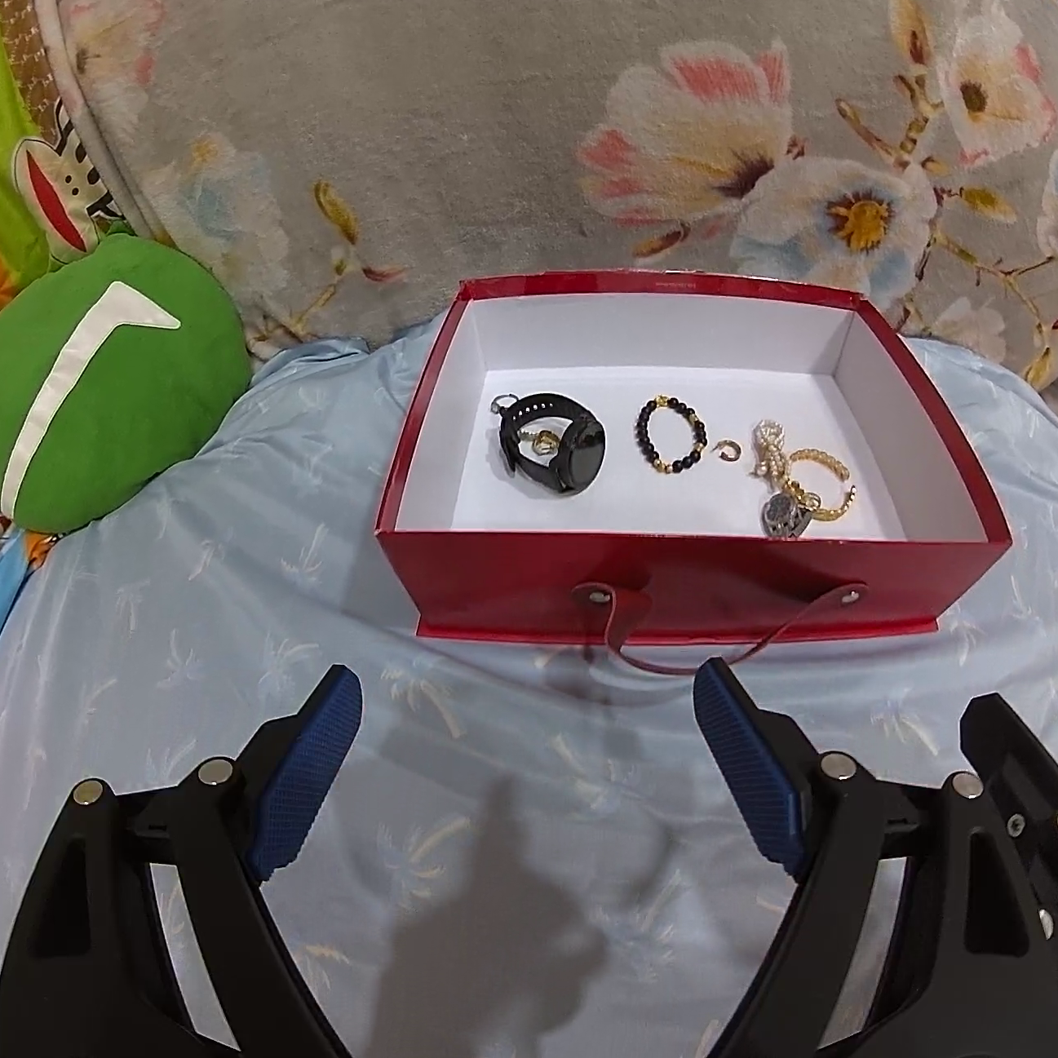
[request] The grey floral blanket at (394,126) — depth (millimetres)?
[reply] Estimated at 295 mm.
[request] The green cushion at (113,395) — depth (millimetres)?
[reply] Estimated at 351 mm.
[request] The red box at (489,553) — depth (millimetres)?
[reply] Estimated at 209 mm.
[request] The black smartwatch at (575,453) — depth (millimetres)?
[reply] Estimated at 302 mm.
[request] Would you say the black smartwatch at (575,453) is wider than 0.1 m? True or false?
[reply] false
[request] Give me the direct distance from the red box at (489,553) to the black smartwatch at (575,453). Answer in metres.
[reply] roughly 0.118 m
